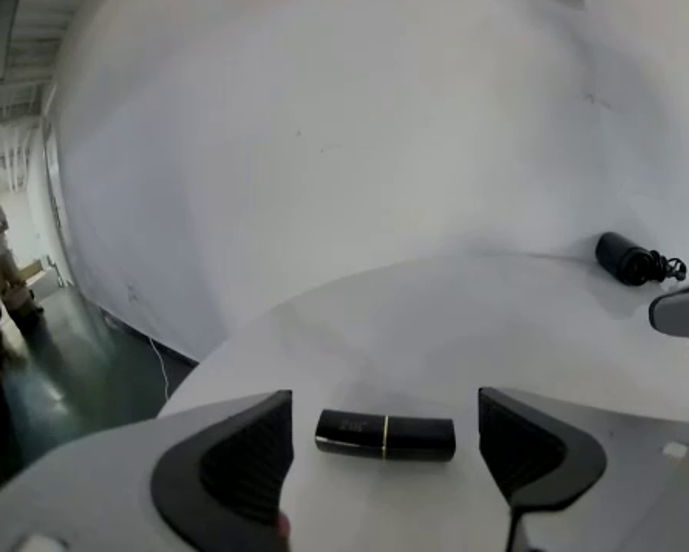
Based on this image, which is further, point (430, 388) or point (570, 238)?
point (570, 238)

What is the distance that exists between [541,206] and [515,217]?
2.21 inches

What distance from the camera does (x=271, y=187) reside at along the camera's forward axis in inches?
20.97

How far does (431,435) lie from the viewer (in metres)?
0.097

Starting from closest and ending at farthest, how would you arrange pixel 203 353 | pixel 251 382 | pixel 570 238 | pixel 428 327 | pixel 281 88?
pixel 251 382
pixel 428 327
pixel 570 238
pixel 281 88
pixel 203 353

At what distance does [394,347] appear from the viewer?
0.625 ft

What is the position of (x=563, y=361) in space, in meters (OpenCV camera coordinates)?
(0.185, 0.075, 0.138)

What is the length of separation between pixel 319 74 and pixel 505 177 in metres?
0.415

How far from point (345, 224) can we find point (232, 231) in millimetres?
341

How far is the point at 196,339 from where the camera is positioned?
99.3 centimetres

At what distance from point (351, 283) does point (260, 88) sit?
49.5 centimetres

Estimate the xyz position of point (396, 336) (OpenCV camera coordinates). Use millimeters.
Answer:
(46, 55, 203)

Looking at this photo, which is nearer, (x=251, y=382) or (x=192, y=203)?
(x=251, y=382)

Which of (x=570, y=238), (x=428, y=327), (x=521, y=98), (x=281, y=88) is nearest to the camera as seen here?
(x=428, y=327)

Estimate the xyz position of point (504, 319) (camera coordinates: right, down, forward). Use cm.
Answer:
(16.5, 4.6, 20.3)

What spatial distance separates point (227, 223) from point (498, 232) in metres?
0.670

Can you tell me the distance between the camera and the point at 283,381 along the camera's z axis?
16.9cm

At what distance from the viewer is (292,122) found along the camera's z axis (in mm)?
450

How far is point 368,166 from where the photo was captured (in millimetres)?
430

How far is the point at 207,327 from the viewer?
0.901 metres

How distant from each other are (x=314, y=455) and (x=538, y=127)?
53.2 cm

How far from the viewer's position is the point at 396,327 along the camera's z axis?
8.44 inches
